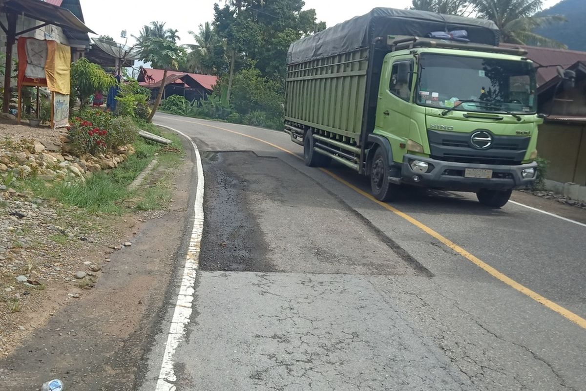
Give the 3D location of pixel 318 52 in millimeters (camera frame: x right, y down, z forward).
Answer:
(641, -3583, 14789)

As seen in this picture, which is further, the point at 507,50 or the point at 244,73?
the point at 244,73

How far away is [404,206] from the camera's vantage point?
10.2 metres

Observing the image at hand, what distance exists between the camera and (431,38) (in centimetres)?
1090

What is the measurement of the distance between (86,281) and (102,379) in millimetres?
1984

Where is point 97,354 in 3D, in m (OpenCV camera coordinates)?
(-1.37, 1.11, 4.15)

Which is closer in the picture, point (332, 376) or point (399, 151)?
point (332, 376)

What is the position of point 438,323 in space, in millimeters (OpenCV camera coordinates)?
(1219, 1072, 4965)

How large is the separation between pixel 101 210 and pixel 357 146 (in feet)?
17.4

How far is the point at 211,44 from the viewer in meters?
57.2

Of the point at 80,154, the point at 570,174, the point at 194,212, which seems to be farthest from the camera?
the point at 570,174

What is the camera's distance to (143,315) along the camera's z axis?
4875 millimetres

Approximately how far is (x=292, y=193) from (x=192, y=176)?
2.70 meters

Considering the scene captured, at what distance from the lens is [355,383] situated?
388cm

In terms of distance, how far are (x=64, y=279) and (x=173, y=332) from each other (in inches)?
66.1

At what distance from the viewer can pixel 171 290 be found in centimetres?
548

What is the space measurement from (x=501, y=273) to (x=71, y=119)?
40.1ft

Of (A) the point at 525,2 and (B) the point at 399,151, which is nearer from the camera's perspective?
(B) the point at 399,151

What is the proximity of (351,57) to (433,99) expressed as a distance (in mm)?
3163

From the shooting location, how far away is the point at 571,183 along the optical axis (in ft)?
49.1

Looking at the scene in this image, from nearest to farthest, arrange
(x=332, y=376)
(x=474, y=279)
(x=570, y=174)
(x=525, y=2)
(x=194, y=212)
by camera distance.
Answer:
1. (x=332, y=376)
2. (x=474, y=279)
3. (x=194, y=212)
4. (x=570, y=174)
5. (x=525, y=2)

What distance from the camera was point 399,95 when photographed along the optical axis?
10.1m

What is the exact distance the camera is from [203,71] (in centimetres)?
6725
